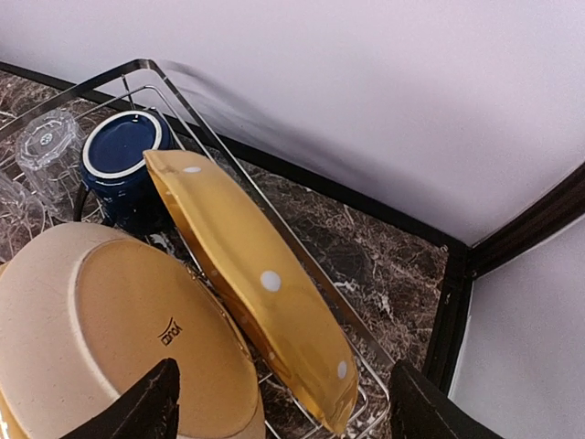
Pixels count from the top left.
Input: Moving forward 1.5 inches along where it's aimed, does the hand stay short of the dish rack at pixel (372,409)?
Output: Yes.
Input: Moving forward 8 inches along where it's aimed, does the hand stay short of the navy mug at pixel (114,171)?
Output: No.
Input: The navy mug at pixel (114,171) is the target. How far do I shift sideways and vertically to align? Reply in plain English.
Output: 5.1 inches left and 1.2 inches up, roughly.
Input: sideways offset the dish rack at pixel (372,409) vs gripper
Reply in plain English.
Output: About 3.3 inches right, I think.
Input: Looking at the wrist feed, should the fingers be moved up or down to point at the dish rack at pixel (372,409)? Reply in plain English.
Output: Needs to go down.
